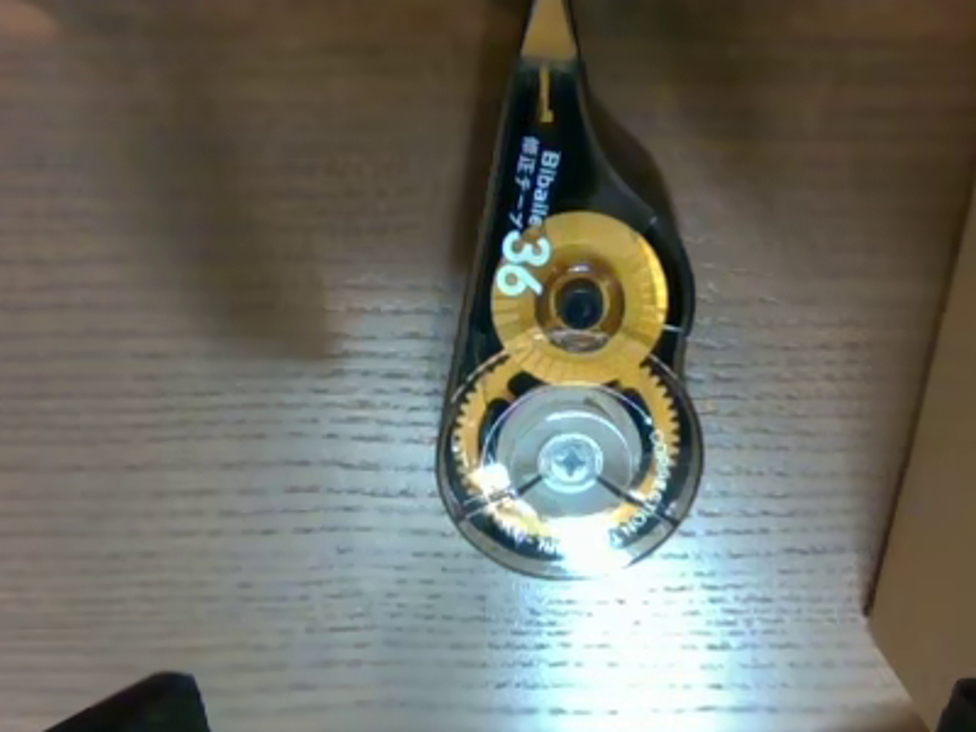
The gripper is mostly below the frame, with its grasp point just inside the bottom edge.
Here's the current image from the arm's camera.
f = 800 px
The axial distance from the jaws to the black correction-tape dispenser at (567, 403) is 53 mm.
